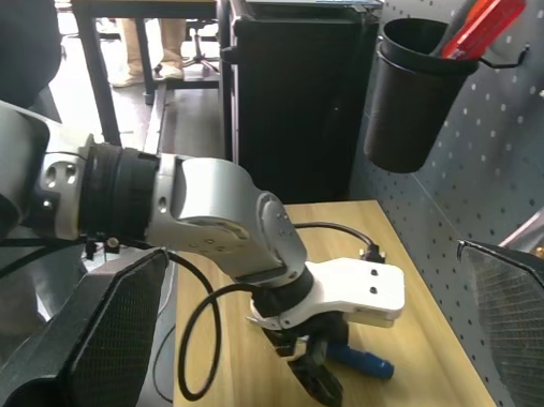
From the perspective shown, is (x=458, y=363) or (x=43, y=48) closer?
(x=458, y=363)

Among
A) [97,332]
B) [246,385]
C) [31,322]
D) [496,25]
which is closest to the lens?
[97,332]

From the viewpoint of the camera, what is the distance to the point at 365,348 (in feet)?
1.436

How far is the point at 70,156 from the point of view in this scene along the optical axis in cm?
24.3

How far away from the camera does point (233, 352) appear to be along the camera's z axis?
433mm

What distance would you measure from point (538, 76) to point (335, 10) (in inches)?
19.23

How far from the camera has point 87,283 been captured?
7.9 cm

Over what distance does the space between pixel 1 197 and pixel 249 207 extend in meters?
0.138

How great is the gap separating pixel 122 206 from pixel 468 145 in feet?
1.122

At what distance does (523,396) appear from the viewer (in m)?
0.078

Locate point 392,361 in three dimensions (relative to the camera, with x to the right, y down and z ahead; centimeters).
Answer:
(12.4, 16.3, 42.6)

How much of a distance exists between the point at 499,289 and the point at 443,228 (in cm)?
42.0

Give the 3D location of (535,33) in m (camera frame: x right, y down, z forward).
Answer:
(0.205, -0.132, 0.330)

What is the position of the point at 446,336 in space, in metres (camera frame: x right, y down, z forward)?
(0.191, 0.146, 0.451)

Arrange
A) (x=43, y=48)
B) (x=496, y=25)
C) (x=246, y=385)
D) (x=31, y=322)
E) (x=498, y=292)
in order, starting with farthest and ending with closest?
(x=31, y=322)
(x=43, y=48)
(x=246, y=385)
(x=496, y=25)
(x=498, y=292)

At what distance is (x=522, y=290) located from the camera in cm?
7.9

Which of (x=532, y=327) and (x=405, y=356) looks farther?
(x=405, y=356)

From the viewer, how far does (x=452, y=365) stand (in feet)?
1.387

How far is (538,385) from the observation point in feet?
0.239

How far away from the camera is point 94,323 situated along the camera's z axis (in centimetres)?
6.7

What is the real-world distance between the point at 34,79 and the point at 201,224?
1.477 ft

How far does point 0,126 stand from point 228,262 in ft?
0.523
